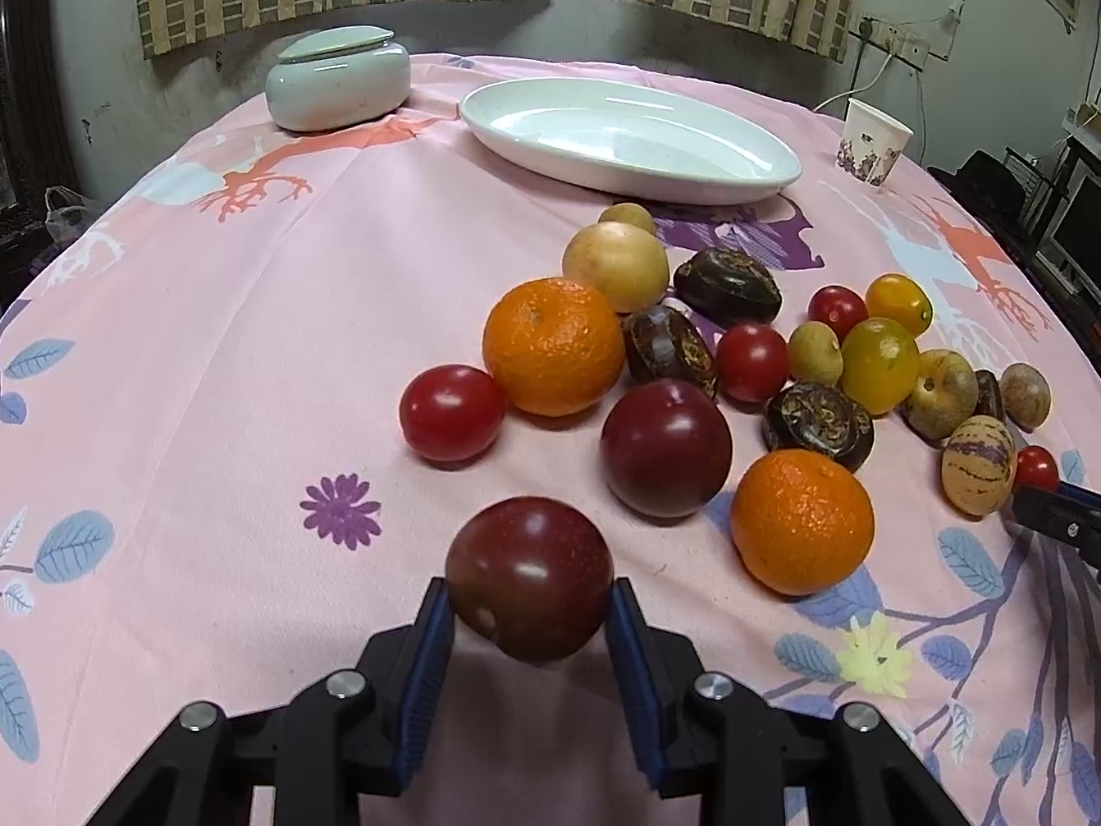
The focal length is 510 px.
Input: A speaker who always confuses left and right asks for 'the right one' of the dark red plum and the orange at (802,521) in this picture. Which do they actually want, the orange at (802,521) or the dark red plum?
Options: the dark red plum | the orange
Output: the dark red plum
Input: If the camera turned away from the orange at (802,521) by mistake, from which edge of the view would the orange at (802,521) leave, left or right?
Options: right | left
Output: right
